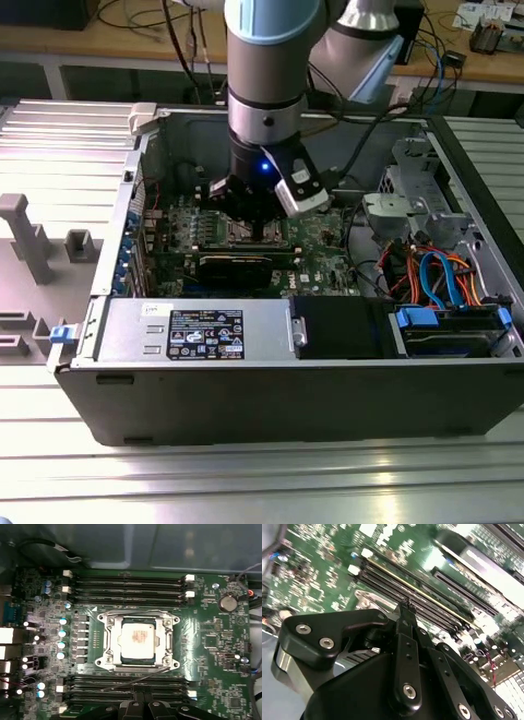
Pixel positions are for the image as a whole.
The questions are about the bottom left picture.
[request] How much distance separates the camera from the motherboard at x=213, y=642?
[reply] 20.3 centimeters
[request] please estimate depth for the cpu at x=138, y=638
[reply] 19.4 centimeters
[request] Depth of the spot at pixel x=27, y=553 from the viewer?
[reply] 17.2 centimeters
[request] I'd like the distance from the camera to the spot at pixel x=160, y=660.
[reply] 19.3 centimeters
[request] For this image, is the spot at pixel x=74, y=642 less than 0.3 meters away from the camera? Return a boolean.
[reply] true
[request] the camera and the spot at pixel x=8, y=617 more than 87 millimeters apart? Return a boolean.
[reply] true
